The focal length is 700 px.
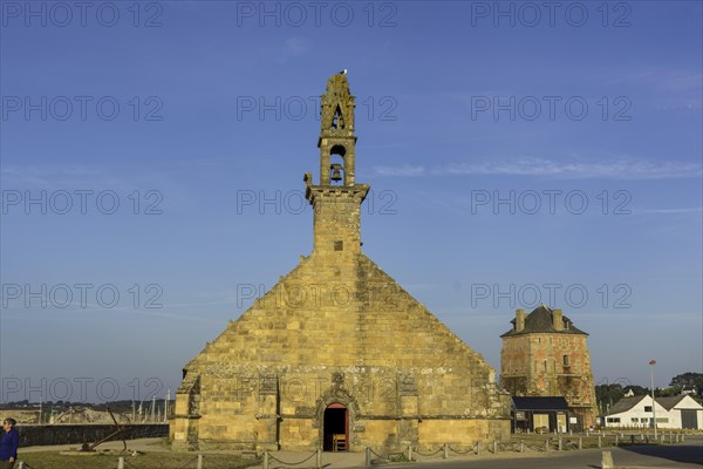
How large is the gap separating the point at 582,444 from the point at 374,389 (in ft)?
48.9

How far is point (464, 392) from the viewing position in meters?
31.7

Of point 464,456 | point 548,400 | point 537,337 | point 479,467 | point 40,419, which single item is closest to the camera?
point 479,467

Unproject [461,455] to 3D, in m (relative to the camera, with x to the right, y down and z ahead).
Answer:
(4.68, 9.44, 29.98)

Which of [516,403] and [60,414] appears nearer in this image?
[60,414]

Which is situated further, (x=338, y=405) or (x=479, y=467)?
(x=338, y=405)

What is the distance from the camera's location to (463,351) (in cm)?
3212

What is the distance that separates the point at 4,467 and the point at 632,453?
27012 mm

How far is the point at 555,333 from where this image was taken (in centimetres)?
7912

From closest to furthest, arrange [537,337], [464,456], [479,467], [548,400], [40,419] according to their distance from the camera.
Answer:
[479,467] < [464,456] < [40,419] < [548,400] < [537,337]

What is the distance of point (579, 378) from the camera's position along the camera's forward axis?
7769 cm

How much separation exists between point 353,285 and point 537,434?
31.1 m

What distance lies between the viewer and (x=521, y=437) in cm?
4575

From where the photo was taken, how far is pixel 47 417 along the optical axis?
174 feet

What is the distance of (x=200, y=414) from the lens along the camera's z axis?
30.3m

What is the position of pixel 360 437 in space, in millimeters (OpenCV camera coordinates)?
(386, 8921, 30781)

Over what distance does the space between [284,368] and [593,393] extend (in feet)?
186

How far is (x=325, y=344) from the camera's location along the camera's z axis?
31.8m

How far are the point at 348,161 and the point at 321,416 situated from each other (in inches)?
484

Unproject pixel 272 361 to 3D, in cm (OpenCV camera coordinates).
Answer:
(-353, 567, 3130)

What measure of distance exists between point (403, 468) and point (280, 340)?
9.33 meters

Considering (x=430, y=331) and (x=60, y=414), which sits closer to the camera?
(x=430, y=331)

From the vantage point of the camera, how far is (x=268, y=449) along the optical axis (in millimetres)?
29781
